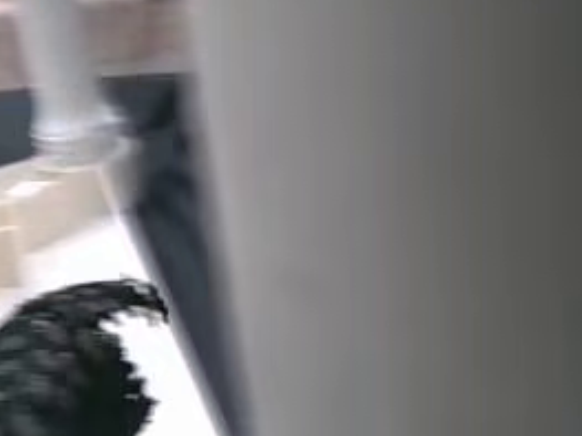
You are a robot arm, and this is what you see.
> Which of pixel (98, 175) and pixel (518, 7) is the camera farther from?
pixel (98, 175)
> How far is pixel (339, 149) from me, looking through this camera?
0.060 m
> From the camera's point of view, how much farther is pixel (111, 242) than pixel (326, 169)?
0.359 m
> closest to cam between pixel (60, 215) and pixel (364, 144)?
pixel (364, 144)
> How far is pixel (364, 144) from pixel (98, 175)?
0.403 m
